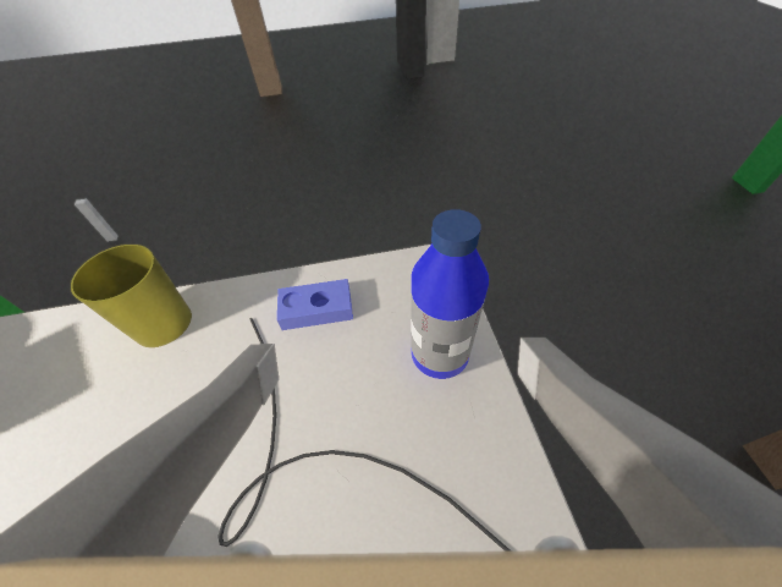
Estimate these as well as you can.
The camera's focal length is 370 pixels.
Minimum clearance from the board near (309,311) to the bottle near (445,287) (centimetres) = 6.8
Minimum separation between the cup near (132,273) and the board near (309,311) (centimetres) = 9.6
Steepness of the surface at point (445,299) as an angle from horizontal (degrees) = 65
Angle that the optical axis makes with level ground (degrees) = 52
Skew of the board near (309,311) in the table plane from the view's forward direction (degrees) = 84
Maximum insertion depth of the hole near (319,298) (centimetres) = 1.4
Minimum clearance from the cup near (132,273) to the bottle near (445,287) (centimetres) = 23.1
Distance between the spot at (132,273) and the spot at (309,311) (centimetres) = 18.2
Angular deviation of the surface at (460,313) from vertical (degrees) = 0
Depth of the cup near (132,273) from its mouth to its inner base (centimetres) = 8.0
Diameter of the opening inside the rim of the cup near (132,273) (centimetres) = 6.5
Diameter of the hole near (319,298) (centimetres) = 2.0
